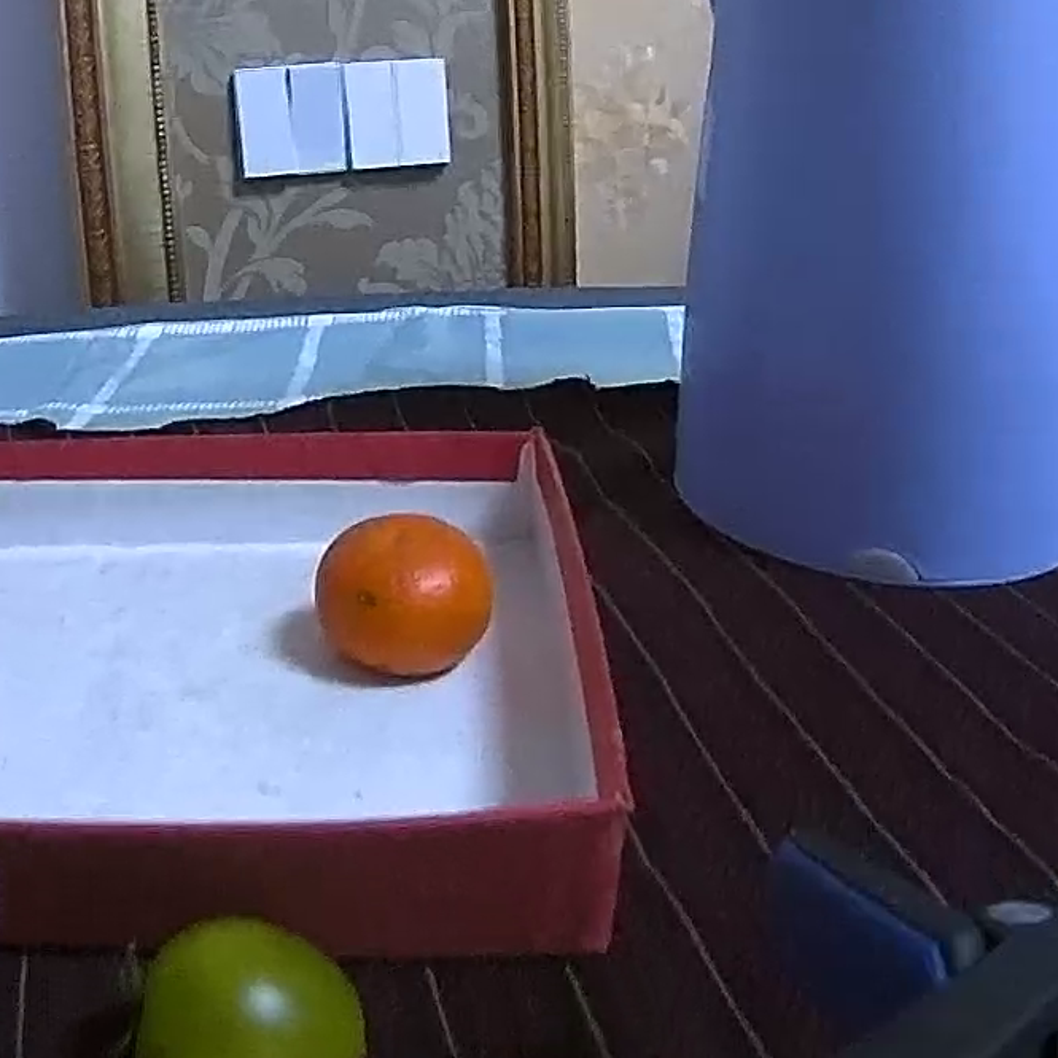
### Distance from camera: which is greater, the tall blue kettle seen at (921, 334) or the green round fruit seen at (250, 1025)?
the tall blue kettle

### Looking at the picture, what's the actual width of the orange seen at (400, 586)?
4.2 centimetres

